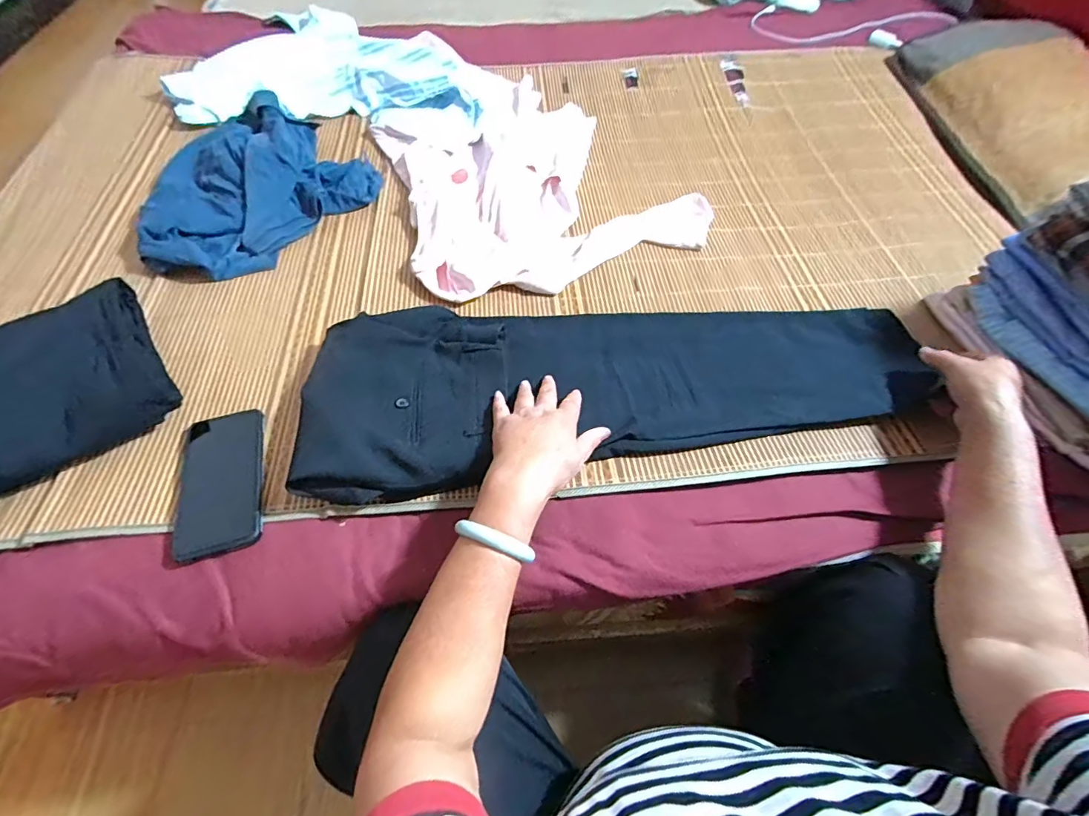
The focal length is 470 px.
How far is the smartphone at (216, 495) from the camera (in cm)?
48.2
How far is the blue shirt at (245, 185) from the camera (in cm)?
71.3
